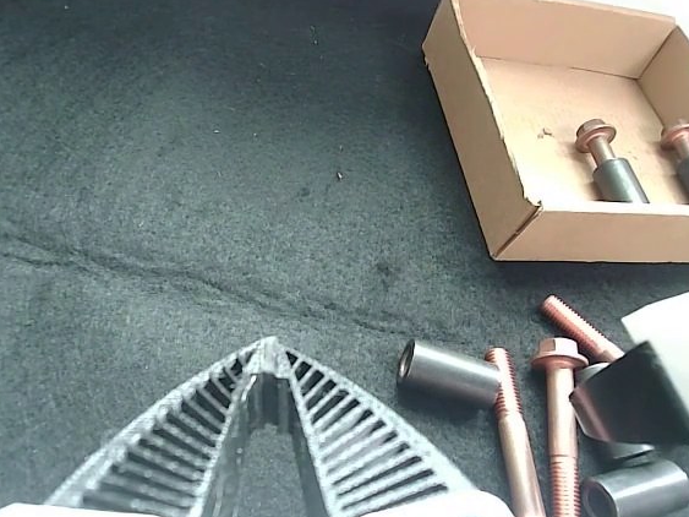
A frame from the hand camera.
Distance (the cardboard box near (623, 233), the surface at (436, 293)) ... 0.086 meters.
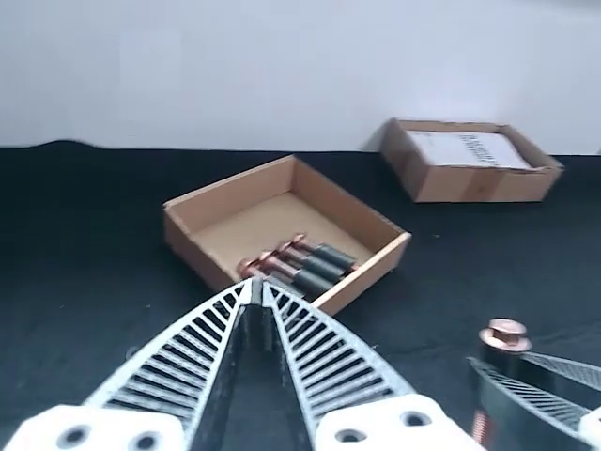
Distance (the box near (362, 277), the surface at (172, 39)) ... 0.348 meters.
